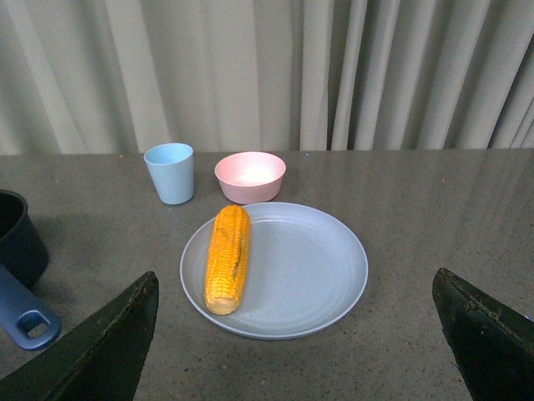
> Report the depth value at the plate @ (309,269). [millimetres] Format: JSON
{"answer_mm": 415}
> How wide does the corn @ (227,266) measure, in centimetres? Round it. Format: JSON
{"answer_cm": 5}
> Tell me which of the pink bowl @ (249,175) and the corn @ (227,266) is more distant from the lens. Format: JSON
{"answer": "pink bowl"}
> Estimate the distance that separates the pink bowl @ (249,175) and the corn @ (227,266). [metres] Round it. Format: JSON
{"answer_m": 0.27}
